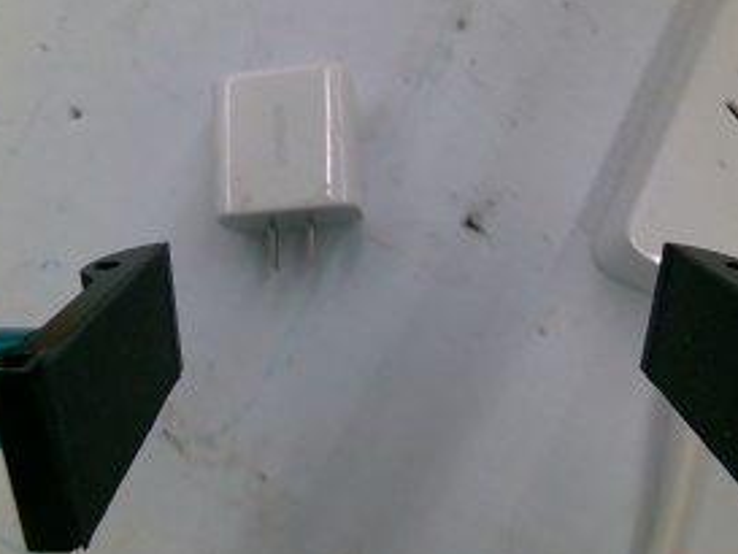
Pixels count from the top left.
How far does the camera sit from the adapter at <285, 141>? Reply in plain English.
The photo places the adapter at <285, 141> at a depth of 7.3 inches.
Please report the distance between the lens and pixel <531, 414>. Reply in plain English.
The distance from the camera to pixel <531, 414> comes out to 7.6 inches.
what is distance of pixel <501, 360> to the camera
Reply in plain English.
Seen from the camera, pixel <501, 360> lies at a depth of 7.7 inches.
How far is pixel <671, 317> from me, looking through this camera? Reply in plain English.
The scene depth at pixel <671, 317> is 4.1 inches.
From where this photo was taken, how far away is pixel <512, 133>? Reply in plain English.
Seen from the camera, pixel <512, 133> lies at a depth of 8.2 inches.
Tell me the distance from the viewpoint to pixel <652, 274>. Reply in plain English.
The distance between the lens and pixel <652, 274> is 7.1 inches.
From where this photo was taken, how far away is pixel <47, 406>? Reply in plain English.
Pixel <47, 406> sits 2.7 inches from the camera.
